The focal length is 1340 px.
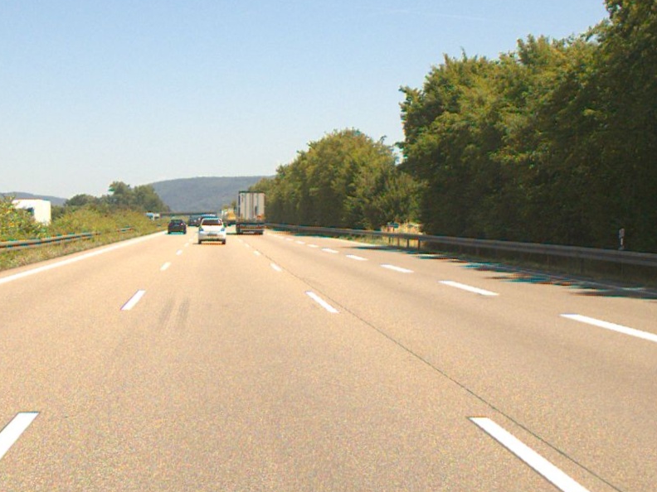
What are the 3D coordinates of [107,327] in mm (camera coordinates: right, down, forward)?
(-3120, 1105, 18755)

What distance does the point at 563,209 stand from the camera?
4976 cm

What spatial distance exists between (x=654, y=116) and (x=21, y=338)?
2305 cm

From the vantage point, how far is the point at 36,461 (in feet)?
27.5

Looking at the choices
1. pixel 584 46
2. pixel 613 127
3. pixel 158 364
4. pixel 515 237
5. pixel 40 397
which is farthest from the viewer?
pixel 515 237

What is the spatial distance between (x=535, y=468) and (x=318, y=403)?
3.16 metres

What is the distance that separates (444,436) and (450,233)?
205 feet

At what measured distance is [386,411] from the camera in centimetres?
1086

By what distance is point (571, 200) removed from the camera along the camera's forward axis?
49.7 metres

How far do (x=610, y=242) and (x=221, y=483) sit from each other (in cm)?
3785

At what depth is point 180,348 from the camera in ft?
52.6

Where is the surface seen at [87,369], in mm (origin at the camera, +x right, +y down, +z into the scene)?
(-2471, 1208, 13644)

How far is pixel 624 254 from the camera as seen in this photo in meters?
37.1

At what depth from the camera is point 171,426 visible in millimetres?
9841

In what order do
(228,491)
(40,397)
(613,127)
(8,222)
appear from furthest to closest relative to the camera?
(8,222) > (613,127) > (40,397) > (228,491)

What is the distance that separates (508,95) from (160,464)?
1871 inches

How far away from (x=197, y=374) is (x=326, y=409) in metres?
2.52

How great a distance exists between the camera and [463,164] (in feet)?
190

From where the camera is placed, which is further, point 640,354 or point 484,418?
point 640,354

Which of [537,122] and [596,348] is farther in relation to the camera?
[537,122]

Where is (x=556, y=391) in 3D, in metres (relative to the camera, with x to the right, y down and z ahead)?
(2.07, 1.26, 12.48)

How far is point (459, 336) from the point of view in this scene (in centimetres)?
1804

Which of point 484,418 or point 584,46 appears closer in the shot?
point 484,418
